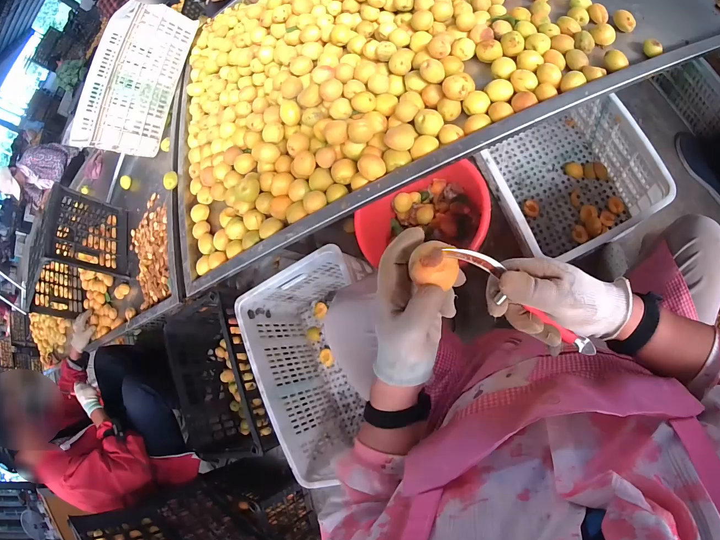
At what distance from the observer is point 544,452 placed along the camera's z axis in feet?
0.705

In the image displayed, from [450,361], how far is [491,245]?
45.9 cm

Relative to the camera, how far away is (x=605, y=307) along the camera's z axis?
9.10 inches

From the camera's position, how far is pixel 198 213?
29.20 inches

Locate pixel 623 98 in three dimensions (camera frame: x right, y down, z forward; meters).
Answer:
(0.747, -0.476, 0.656)

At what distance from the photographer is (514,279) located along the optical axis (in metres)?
0.254

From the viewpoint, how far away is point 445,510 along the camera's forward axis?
214mm

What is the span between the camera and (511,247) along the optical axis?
83.2cm

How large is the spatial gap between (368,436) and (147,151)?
1043 millimetres

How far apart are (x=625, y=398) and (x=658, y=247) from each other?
0.339 m

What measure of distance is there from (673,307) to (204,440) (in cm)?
122.8

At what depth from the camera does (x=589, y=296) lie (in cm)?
23.3

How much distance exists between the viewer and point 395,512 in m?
0.245

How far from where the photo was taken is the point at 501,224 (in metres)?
0.848

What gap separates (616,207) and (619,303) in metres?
0.642

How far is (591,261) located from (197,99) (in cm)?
117.1

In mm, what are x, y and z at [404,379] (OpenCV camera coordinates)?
(39, 103, 305)

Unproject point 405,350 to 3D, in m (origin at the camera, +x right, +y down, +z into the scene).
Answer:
(0.038, 0.070, 0.286)
